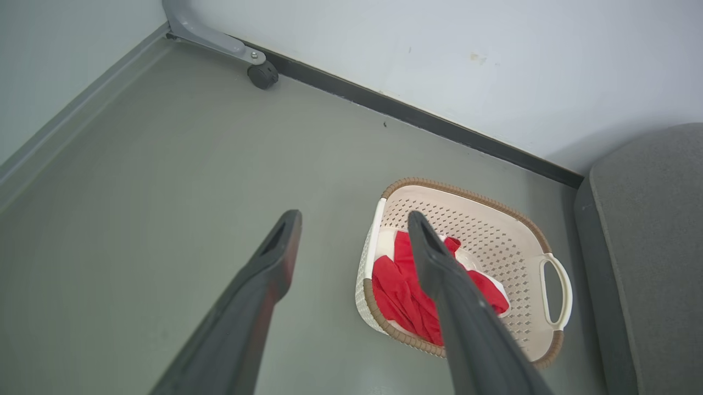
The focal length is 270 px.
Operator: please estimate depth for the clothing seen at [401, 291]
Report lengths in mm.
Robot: 451
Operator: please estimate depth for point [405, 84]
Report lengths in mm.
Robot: 595
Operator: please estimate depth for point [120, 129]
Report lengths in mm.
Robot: 482
